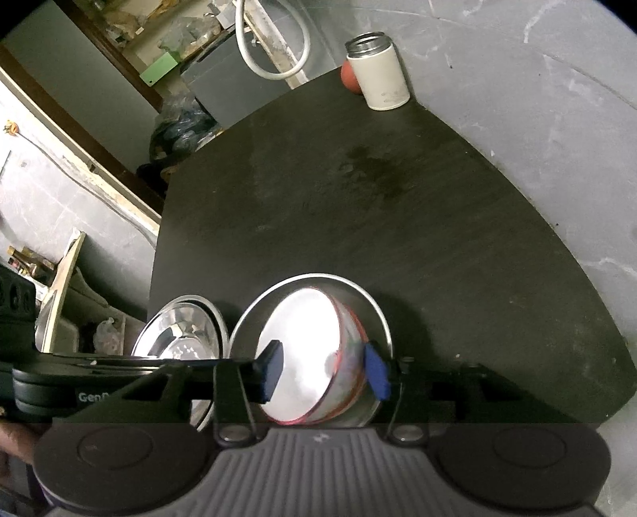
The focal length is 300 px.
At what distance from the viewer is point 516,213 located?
0.221 meters

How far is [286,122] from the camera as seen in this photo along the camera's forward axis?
1.566ft

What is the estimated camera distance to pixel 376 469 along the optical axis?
43 millimetres

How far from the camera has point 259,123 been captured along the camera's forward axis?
20.73 inches

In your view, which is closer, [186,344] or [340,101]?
[186,344]

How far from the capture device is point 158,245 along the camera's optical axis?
0.468 meters

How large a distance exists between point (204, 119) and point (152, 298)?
5.059 feet

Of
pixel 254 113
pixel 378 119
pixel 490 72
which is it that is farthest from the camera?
pixel 254 113

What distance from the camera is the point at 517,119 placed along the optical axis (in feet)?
0.591

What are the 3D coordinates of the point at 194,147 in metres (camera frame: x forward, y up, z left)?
(1.552, 0.758, 0.794)

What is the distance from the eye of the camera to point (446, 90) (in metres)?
0.270

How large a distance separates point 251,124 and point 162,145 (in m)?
1.382

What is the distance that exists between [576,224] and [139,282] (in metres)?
1.449

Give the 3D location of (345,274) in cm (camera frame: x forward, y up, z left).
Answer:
(26.9, -0.2, -1.8)

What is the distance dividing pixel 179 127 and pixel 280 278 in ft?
5.520

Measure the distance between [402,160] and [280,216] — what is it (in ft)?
0.520

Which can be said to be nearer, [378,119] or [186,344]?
[186,344]

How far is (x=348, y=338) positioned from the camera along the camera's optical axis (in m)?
0.137

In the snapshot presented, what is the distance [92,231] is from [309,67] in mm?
985

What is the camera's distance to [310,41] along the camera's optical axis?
1.922 feet

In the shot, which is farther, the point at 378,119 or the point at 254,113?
the point at 254,113

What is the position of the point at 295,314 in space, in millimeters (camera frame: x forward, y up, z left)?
(161, -23, 16)

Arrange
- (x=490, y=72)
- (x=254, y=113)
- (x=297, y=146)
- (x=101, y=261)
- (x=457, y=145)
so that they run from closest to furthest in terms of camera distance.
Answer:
(x=490, y=72) < (x=457, y=145) < (x=297, y=146) < (x=254, y=113) < (x=101, y=261)
